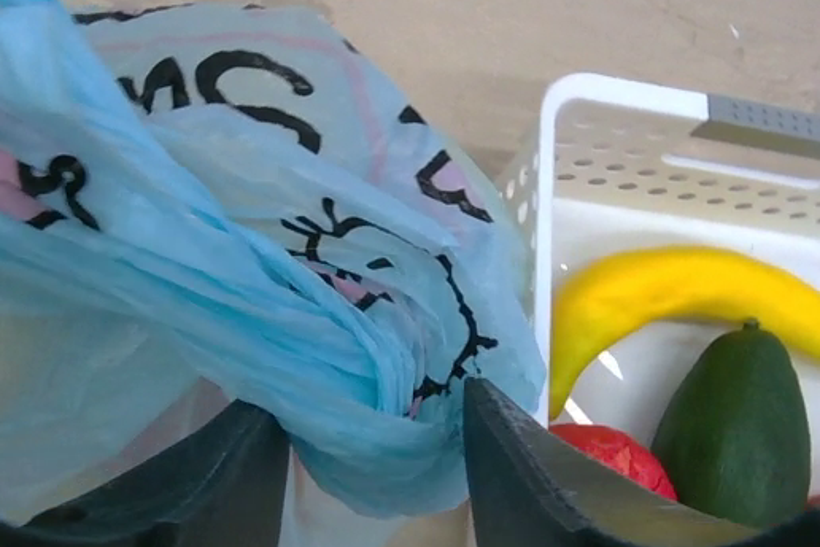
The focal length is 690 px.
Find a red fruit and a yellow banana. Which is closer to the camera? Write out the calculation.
Red fruit: at (630, 455), depth ≈ 23.9 cm
Yellow banana: at (663, 283), depth ≈ 28.1 cm
Compare the depths: 23.9 < 28.1
Closer to the camera: red fruit
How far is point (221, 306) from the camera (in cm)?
11.9
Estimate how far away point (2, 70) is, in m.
0.10
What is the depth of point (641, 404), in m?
0.30
